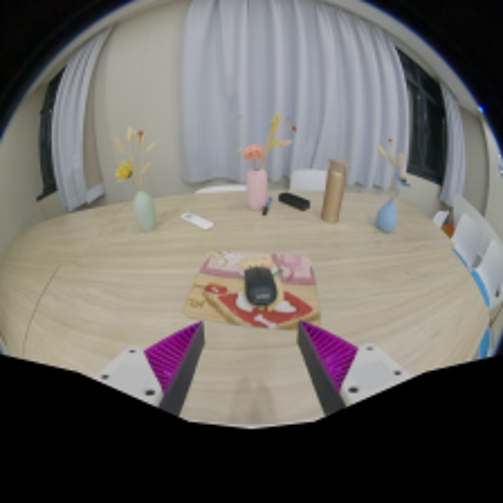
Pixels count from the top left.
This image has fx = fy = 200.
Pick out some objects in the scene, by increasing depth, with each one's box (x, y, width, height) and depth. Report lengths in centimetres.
1. black computer mouse: [245, 267, 31, 38]; 35.3 cm
2. colorful mouse pad: [184, 252, 137, 78]; 38.3 cm
3. artificial flower: [115, 162, 17, 20]; 43.9 cm
4. light green vase: [132, 191, 25, 40]; 50.8 cm
5. brown bottle: [321, 159, 27, 63]; 53.7 cm
6. artificial flower: [243, 144, 22, 18]; 53.9 cm
7. blue vase: [375, 198, 22, 36]; 55.1 cm
8. white remote control: [182, 213, 31, 16]; 60.7 cm
9. pink vase: [247, 168, 20, 43]; 61.8 cm
10. black case: [278, 193, 32, 18]; 71.1 cm
11. white chair: [290, 168, 38, 23]; 118.8 cm

